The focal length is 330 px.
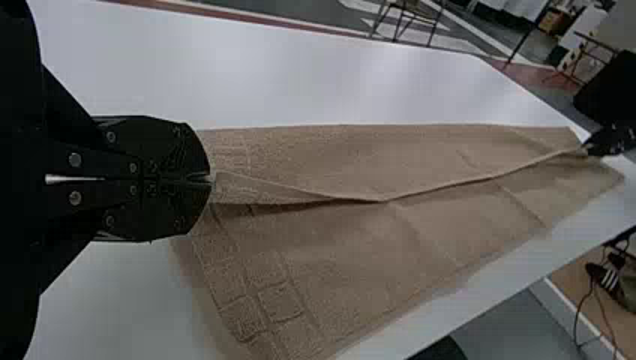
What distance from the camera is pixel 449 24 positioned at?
5.843m

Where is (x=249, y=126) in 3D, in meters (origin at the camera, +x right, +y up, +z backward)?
(-0.079, 0.060, -0.376)

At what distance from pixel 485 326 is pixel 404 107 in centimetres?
115.8

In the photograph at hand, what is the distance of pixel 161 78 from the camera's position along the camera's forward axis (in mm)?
392

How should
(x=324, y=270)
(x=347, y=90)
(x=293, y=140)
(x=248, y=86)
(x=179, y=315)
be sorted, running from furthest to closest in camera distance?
(x=347, y=90) > (x=248, y=86) > (x=293, y=140) > (x=324, y=270) > (x=179, y=315)

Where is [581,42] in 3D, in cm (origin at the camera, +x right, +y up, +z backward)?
(468.5, 242.3, -572.8)

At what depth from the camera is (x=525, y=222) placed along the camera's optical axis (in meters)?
0.406

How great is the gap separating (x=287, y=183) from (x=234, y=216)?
0.218 ft

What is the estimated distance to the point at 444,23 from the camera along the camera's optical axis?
5.867m

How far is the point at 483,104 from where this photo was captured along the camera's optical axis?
694 millimetres

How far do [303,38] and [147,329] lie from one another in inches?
23.19

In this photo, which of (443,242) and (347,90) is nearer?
(443,242)

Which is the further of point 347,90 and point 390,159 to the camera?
point 347,90

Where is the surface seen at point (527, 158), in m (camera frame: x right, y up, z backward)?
(0.350, 0.034, -0.539)

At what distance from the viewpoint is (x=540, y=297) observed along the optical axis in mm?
1468

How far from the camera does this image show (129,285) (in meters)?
0.210

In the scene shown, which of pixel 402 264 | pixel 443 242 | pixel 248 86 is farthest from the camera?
pixel 248 86

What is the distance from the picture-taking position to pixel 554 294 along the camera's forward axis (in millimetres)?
1421

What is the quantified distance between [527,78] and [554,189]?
549.3 cm

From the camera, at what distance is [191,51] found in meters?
0.464

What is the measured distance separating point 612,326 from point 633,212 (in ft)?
4.005

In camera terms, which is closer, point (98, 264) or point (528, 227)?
point (98, 264)

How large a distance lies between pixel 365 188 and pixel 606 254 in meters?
2.049
